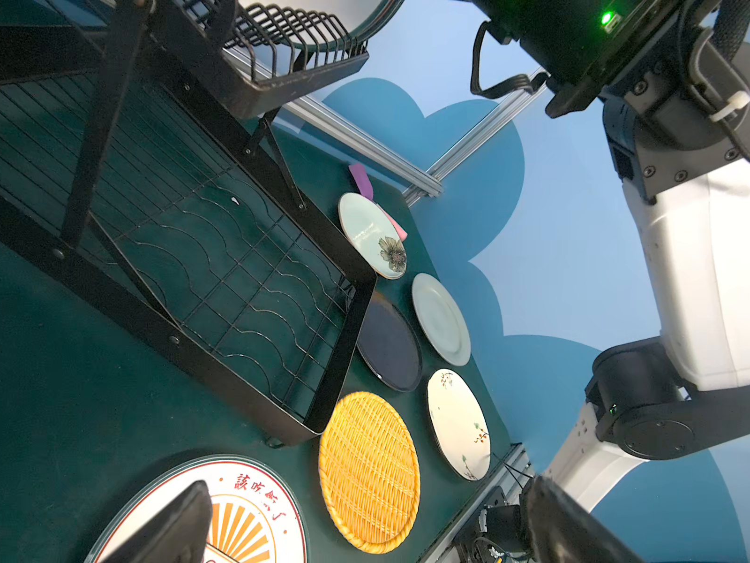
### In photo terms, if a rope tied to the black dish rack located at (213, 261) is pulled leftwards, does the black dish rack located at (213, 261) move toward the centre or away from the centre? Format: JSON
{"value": "away from the centre"}

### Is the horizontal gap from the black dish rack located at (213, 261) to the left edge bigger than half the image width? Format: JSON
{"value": "no"}

